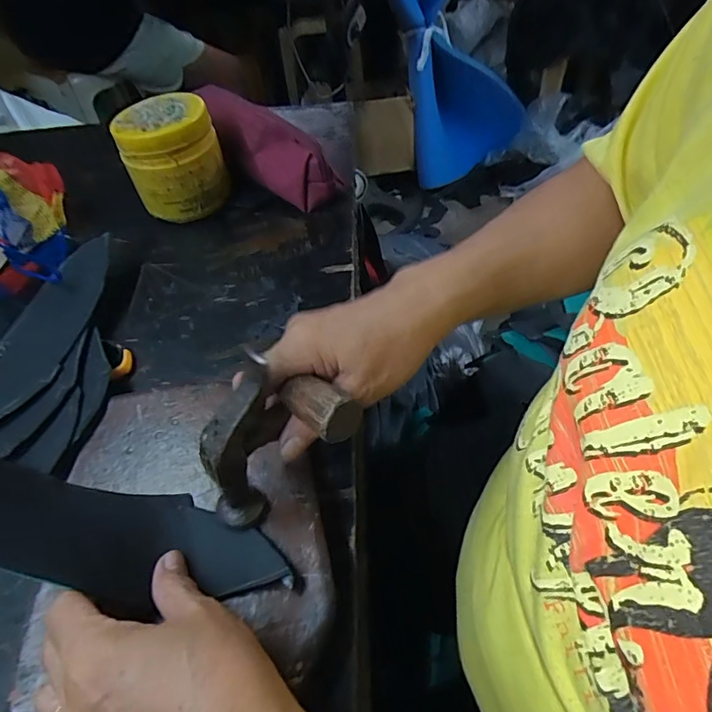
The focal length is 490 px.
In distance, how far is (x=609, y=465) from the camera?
19.6 centimetres

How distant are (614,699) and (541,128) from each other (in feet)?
5.215

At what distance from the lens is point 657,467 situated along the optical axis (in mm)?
180

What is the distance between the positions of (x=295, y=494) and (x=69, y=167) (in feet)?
1.774

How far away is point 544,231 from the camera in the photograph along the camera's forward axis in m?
0.315

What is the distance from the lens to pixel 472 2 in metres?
1.599

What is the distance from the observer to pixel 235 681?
0.199 metres

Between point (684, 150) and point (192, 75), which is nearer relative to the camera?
point (684, 150)

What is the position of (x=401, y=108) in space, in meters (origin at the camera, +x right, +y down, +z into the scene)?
(0.137, -0.746, 1.489)

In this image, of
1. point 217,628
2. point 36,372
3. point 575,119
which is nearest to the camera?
point 217,628

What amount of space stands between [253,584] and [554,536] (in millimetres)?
162

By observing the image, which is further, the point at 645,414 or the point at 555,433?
the point at 555,433

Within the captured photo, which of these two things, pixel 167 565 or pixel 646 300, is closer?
pixel 646 300

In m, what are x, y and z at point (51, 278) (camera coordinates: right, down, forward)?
(-0.273, -0.070, 0.443)

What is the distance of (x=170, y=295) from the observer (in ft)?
1.523

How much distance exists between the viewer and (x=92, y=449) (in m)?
0.346

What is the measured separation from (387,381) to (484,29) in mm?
1765

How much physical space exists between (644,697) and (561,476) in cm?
9.1

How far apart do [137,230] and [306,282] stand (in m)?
0.209

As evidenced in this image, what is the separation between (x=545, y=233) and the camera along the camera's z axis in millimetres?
314

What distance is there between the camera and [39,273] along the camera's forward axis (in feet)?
1.476

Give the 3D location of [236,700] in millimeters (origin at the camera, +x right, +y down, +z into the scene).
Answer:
(-47, 135, 193)

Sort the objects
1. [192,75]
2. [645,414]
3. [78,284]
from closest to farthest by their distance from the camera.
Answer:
[645,414], [78,284], [192,75]
